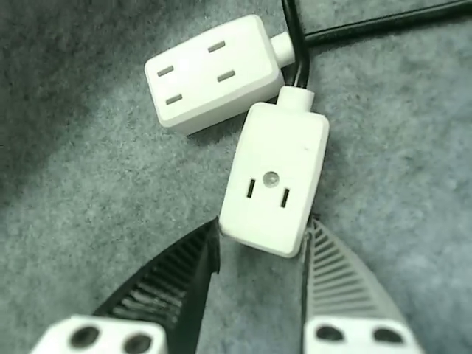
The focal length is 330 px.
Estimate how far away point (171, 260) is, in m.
0.10
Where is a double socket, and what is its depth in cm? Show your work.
Position in the image: (214, 70)
Edges: (153, 102), (290, 43)
Apparent span = √((290 - 153)² + (102 - 43)²) = 149 px
Physical span ≈ 5.3 cm
Distance from the camera = focal length · physical span / apparent span = 330 · 5.3 / 149 = 11.7 cm
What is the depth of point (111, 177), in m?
0.16
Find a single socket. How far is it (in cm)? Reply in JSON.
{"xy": [275, 181], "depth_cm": 11.1}
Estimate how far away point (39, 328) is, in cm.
17.5
